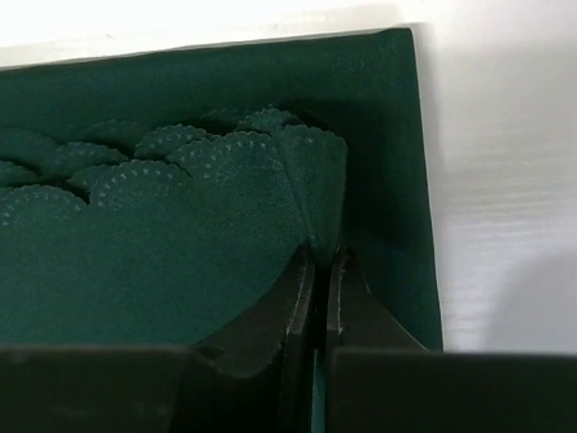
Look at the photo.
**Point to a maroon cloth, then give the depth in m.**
not in frame

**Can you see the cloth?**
yes

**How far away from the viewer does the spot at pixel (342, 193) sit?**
0.154 m

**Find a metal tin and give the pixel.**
no metal tin in this image

